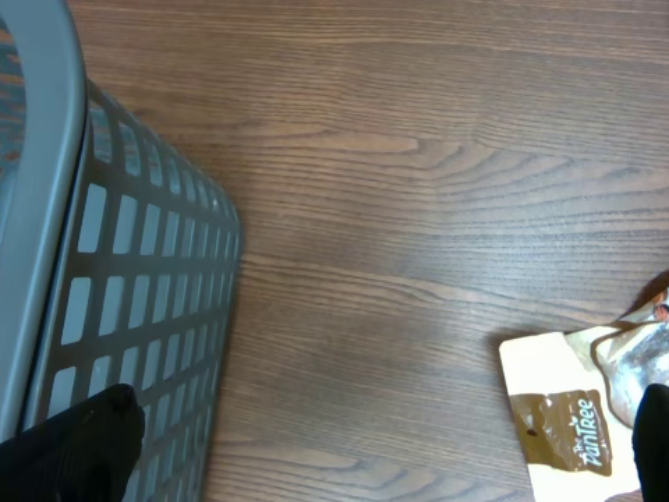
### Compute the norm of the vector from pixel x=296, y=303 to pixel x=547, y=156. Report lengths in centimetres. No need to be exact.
around 25 cm

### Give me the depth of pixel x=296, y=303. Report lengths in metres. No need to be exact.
around 0.41 m

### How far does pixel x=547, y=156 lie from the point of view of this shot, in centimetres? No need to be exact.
around 38 cm

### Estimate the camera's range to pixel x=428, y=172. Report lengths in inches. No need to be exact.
around 16 in

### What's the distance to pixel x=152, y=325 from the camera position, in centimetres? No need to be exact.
around 25 cm

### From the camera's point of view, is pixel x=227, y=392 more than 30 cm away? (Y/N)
Y

